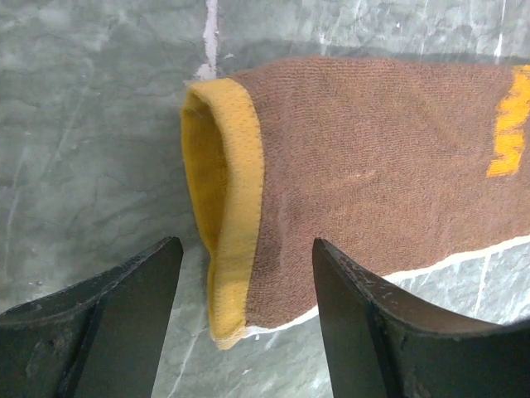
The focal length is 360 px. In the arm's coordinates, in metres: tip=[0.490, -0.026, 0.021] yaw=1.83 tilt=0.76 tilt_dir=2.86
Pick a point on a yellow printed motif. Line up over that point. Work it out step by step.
Yellow printed motif: at (528, 87)
Spot straight below the gripper: (243, 243)
Gap right in the image ≈ 0.200 m
Gap up in the image ≈ 0.070 m
Image right, in the arm's axes = (cos(yaw), sin(yaw)) = (cos(1.83), sin(1.83)) = (-0.256, 0.967)
Image up, in the arm's axes = (-sin(yaw), cos(yaw)) = (-0.967, -0.256)
Move = gap right × image right + gap up × image up = 0.200 × (-0.256, 0.967) + 0.070 × (-0.967, -0.256) = (-0.119, 0.175) m
Target = tip + move = (0.490, -0.026) + (-0.119, 0.175) = (0.371, 0.149) m
Distance to move = √((-0.119)² + 0.175²) = 0.212 m
Lined up to begin with (within 0.02 m)? 0.212 ≥ 0.02, so no
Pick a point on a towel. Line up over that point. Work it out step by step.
Towel: at (413, 161)
Spot straight below the gripper: (243, 243)
Gap right in the image ≈ 0.104 m
Gap up in the image ≈ 0.028 m
Image right, in the arm's axes = (cos(yaw), sin(yaw)) = (cos(1.83), sin(1.83)) = (-0.256, 0.967)
Image up, in the arm's axes = (-sin(yaw), cos(yaw)) = (-0.967, -0.256)
Move = gap right × image right + gap up × image up = 0.104 × (-0.256, 0.967) + 0.028 × (-0.967, -0.256) = (-0.054, 0.093) m
Target = tip + move = (0.490, -0.026) + (-0.054, 0.093) = (0.436, 0.067) m
Distance to move = √((-0.054)² + 0.093²) = 0.108 m
Lined up to begin with (within 0.02 m)? 0.108 ≥ 0.02, so no
